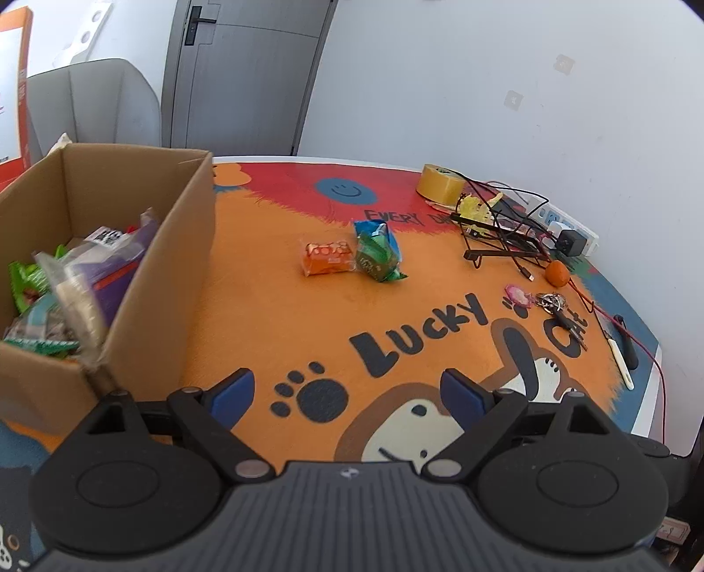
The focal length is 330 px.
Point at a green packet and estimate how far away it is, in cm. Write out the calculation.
Location: (377, 259)
Opposite edges: (367, 232), (386, 281)
Apparent size = sqrt((386 - 367)^2 + (281 - 232)^2) = 53 px
Actual size ≈ 5.1 cm
Distance from the camera = focal length * actual size / apparent size = 330 * 5.1 / 53 = 31.8 cm
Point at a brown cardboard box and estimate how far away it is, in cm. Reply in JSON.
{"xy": [79, 189], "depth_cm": 20.7}
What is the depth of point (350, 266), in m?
0.313
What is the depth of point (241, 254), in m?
0.300
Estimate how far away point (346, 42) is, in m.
1.321
